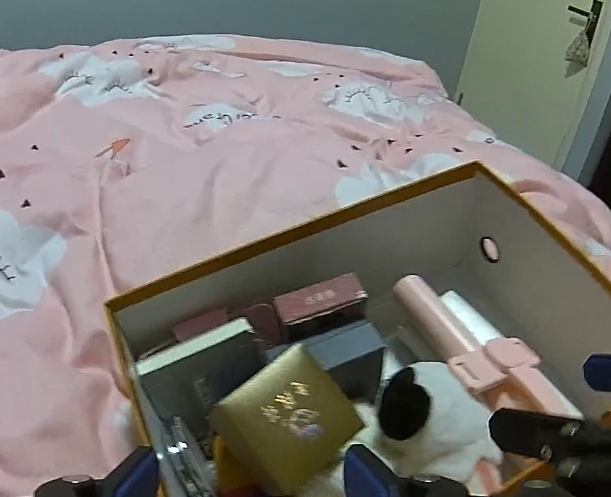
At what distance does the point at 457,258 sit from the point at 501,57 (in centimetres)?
241.7

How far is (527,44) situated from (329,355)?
250.2 centimetres

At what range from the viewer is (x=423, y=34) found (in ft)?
8.283

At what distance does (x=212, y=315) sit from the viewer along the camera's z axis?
34.5 cm

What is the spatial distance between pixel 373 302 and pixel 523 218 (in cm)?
14.6

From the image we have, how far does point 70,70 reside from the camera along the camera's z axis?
824 millimetres

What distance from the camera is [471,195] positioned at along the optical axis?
1.316 feet

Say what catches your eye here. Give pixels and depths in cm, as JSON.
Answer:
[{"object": "door", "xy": [550, 20], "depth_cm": 208.3}, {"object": "black-and-white plush", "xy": [427, 418], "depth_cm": 26.4}, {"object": "gold box", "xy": [286, 416], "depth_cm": 24.6}, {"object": "orange-rimmed cardboard box", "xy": [394, 208], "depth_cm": 37.3}]

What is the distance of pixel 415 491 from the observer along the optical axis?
98 millimetres

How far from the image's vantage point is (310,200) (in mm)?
538

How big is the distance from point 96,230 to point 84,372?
6.67 inches

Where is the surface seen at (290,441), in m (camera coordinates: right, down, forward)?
(-0.007, 0.096, 0.241)

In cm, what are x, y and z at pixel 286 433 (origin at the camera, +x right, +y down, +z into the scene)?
(-0.9, 9.2, 24.2)

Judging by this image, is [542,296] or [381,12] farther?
[381,12]

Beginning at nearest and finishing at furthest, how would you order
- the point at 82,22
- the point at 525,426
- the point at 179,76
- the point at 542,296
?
the point at 525,426, the point at 542,296, the point at 179,76, the point at 82,22

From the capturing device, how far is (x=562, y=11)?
2.010 m

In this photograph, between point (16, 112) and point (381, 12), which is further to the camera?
point (381, 12)

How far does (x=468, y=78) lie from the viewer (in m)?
2.688
